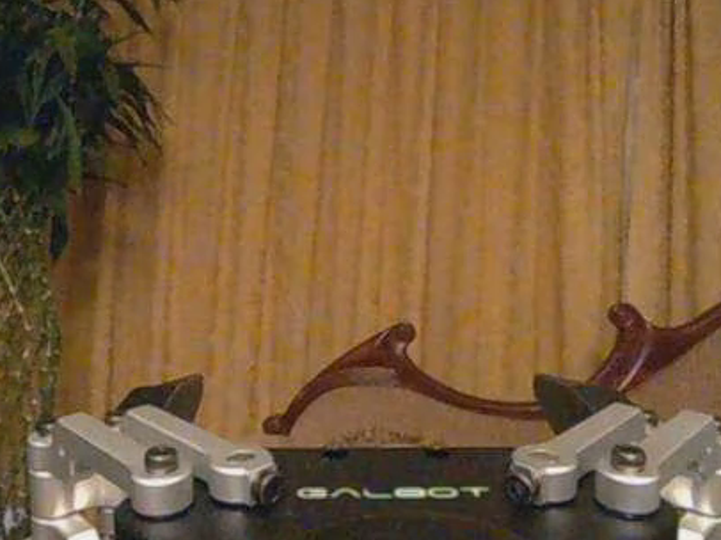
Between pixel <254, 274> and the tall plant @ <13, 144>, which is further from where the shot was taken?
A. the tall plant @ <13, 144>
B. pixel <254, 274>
B
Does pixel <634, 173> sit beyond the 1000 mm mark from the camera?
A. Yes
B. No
A
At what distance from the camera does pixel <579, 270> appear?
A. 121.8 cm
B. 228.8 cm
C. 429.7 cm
B
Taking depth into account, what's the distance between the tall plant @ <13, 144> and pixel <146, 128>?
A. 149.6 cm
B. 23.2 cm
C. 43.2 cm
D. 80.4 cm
C
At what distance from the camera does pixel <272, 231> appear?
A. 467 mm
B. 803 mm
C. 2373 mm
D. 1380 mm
C
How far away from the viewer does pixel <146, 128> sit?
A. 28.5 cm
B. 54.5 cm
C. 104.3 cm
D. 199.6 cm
D
